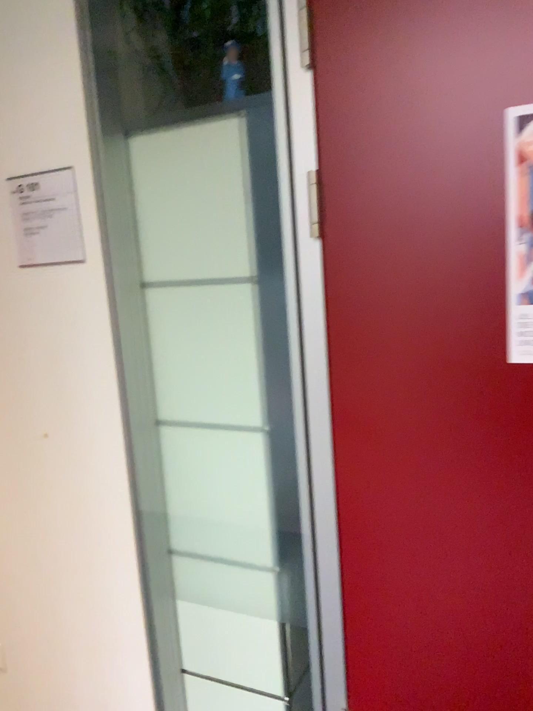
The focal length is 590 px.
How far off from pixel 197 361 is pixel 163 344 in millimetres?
100

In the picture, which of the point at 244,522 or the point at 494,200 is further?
the point at 244,522

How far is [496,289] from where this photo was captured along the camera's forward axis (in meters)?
1.02

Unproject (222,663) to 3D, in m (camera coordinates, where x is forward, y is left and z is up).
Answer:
(1.58, 0.11, -0.84)

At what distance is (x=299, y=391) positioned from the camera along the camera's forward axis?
121 cm

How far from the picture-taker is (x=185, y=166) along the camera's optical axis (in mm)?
1364

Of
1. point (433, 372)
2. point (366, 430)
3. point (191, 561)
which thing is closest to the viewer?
point (433, 372)

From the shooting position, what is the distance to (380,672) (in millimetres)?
1239

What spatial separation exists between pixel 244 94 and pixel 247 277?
42cm

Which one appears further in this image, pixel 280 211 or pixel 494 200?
pixel 280 211

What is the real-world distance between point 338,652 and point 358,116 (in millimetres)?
1085

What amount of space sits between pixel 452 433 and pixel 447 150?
0.50 m

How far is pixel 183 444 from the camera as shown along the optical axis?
150 centimetres

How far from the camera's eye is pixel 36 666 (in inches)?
68.1

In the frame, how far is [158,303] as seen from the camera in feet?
4.79

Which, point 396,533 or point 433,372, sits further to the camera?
point 396,533

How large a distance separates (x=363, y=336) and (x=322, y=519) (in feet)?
1.30

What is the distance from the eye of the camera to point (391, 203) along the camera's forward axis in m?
1.07

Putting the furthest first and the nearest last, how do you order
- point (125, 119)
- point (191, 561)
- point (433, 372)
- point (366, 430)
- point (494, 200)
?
point (191, 561) → point (125, 119) → point (366, 430) → point (433, 372) → point (494, 200)

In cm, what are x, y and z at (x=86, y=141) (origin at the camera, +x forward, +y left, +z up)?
(133, 40, 46)

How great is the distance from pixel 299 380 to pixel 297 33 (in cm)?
65

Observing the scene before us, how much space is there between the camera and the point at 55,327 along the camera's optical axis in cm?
148

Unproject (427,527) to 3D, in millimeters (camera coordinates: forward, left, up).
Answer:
(1141, -311, -345)
